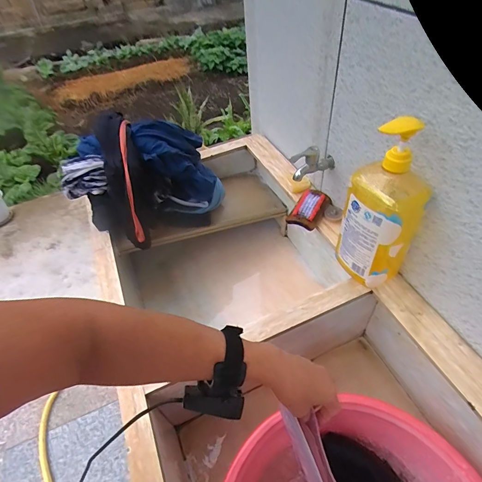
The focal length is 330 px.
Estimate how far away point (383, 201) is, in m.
0.466
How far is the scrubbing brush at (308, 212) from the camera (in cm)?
72.2
